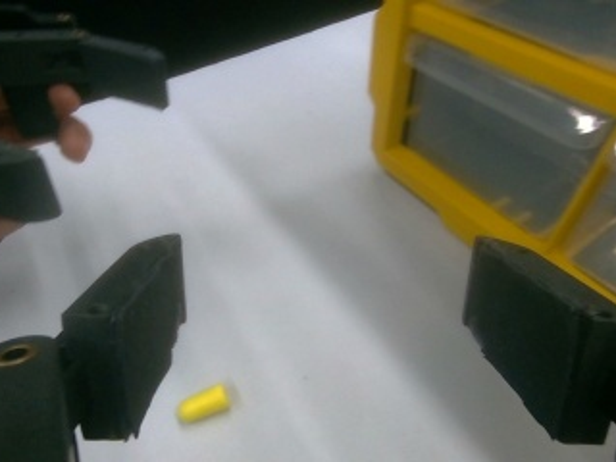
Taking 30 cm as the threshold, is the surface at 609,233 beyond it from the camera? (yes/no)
no
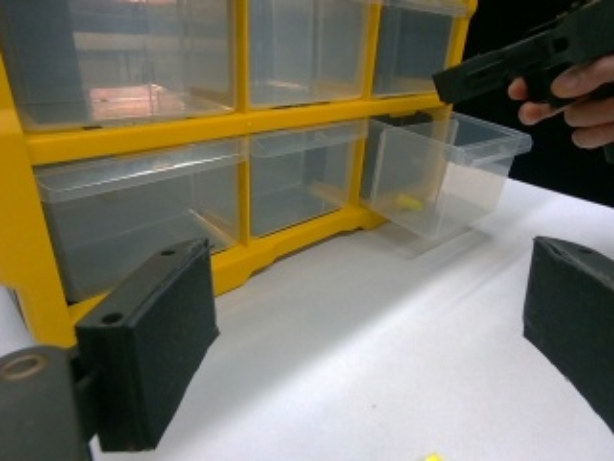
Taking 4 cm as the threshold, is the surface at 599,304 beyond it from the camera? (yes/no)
yes
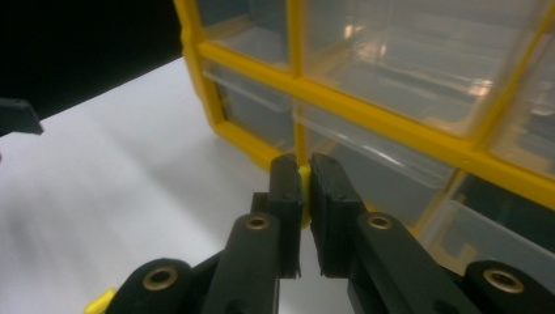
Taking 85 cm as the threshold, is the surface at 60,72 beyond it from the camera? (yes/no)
no
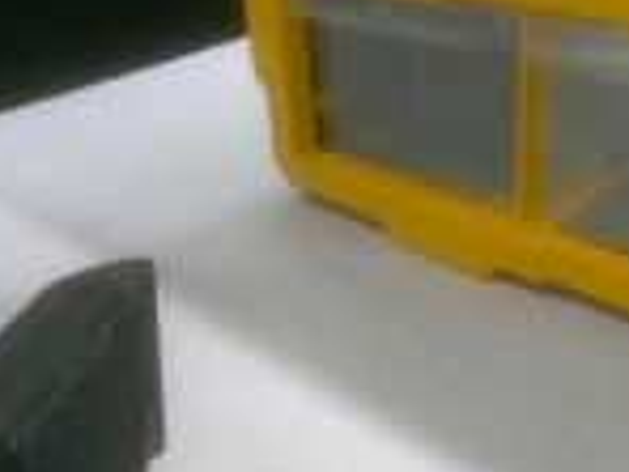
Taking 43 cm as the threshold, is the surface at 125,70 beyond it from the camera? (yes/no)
yes
